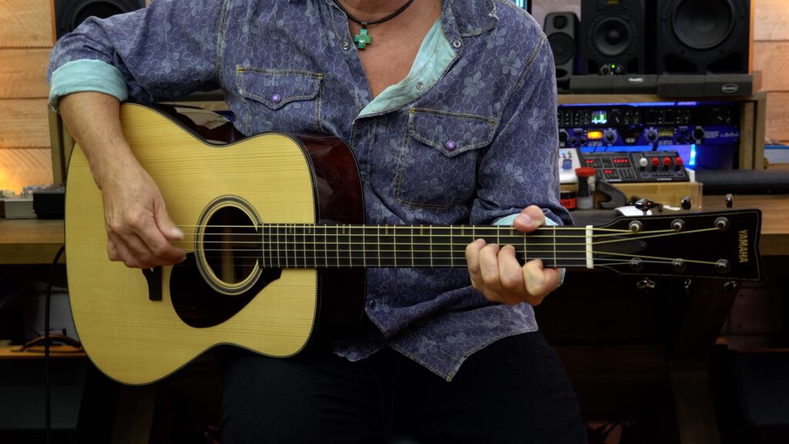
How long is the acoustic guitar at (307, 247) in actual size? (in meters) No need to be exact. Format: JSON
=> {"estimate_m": 1.0}
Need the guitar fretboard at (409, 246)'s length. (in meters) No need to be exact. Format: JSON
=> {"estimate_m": 0.5}
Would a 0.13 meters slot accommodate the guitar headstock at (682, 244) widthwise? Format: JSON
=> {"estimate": true}
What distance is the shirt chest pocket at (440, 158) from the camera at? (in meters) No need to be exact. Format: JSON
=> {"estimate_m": 1.9}
